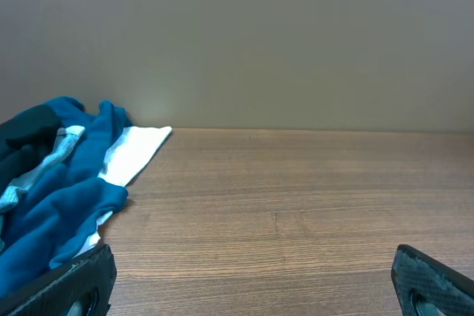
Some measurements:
Input: How far from the tips of my gripper is the black fabric located at (12,146)? Give it in centimetres. A rough figure will do.
Output: Approximately 37 cm.
Input: The dark-blue garment located at (49,223), left or right of the fingertips, and how much? Give it in centimetres. A rough figure will do.
Output: Should be 21 cm left.
Input: By how much should the gripper move forward to bring its tips level with the dark-blue garment located at (49,223)? Give it in centimetres. A rough figure will do.
Output: 16 cm ahead.
